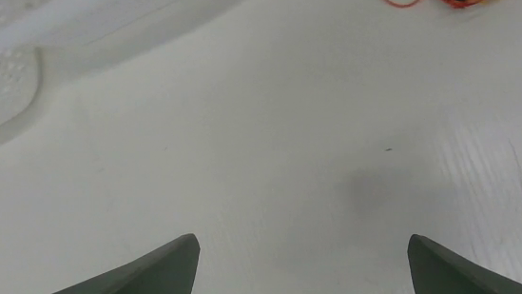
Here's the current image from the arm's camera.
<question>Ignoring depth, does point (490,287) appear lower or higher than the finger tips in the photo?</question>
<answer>Lower.</answer>
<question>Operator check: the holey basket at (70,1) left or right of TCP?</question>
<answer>Left.</answer>
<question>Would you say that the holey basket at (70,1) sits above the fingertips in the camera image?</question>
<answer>Yes.</answer>
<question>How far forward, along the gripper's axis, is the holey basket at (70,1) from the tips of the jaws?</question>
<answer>Around 195 millimetres.</answer>
